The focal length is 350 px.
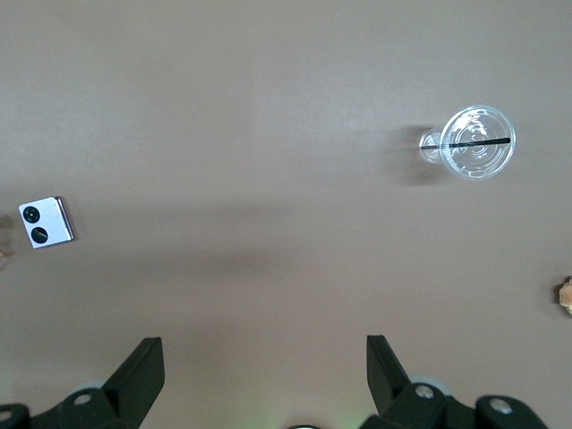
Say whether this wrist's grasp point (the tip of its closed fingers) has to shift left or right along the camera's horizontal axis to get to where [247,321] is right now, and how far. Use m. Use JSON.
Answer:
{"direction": "left", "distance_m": 0.068}

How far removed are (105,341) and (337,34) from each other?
71.7 cm

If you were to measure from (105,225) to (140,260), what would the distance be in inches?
3.62

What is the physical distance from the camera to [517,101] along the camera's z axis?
22.33 inches

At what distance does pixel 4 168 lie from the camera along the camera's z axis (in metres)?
0.63

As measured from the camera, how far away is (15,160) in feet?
2.06

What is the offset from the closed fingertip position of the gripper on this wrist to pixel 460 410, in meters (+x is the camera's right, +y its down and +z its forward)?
(0.062, -0.001, -0.061)

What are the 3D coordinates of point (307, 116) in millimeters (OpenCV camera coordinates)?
(32, -169, 589)

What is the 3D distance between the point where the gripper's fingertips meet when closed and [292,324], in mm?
514

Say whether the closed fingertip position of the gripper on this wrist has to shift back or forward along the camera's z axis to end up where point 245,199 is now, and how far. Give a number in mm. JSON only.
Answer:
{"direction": "forward", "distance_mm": 455}

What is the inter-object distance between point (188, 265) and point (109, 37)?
0.42 metres

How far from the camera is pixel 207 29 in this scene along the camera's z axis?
57.3 centimetres

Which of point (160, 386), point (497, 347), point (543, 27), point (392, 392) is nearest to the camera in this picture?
point (392, 392)

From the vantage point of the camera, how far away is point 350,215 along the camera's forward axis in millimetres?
615

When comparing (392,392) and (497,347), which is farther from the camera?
(497,347)

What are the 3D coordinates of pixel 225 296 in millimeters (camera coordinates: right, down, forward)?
(-118, 152, 653)

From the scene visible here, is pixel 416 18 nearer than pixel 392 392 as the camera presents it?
No

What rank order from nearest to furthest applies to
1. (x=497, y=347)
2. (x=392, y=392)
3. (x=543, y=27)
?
1. (x=392, y=392)
2. (x=543, y=27)
3. (x=497, y=347)

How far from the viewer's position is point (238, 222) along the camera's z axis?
627 mm

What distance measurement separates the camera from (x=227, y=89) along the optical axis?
0.59 m

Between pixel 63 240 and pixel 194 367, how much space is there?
0.35 meters

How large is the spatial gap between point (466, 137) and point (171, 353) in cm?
64.1

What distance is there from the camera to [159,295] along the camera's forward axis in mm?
659

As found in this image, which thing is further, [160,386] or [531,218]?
[531,218]

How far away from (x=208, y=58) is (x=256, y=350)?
54.0 centimetres

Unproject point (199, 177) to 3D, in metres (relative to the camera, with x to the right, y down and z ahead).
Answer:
(-0.158, -0.069, 0.616)

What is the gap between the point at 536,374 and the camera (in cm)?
64.8
